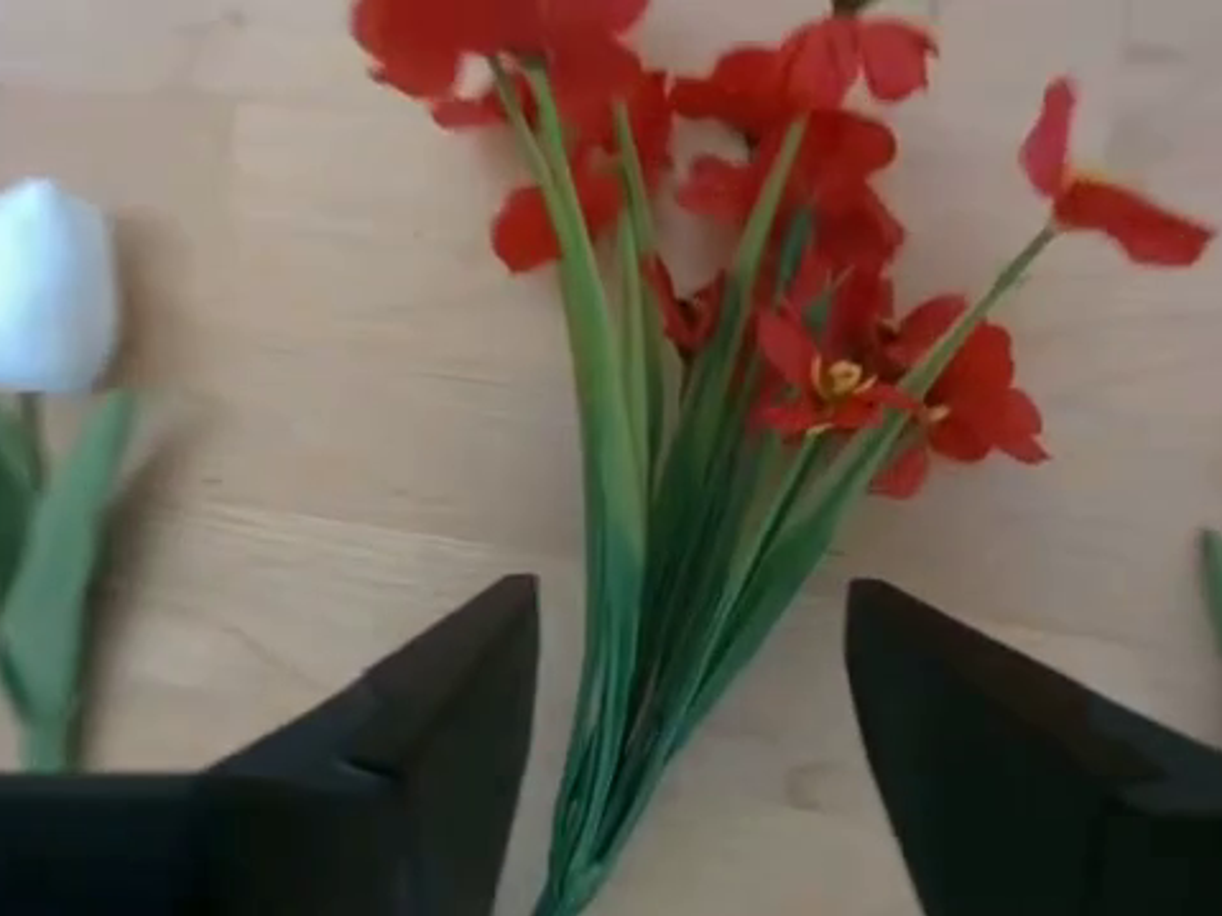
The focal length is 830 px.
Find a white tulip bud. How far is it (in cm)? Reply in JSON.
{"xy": [24, 292], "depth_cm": 17.4}
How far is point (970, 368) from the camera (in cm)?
14.7
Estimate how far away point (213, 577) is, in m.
0.195
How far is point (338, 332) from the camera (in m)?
0.189
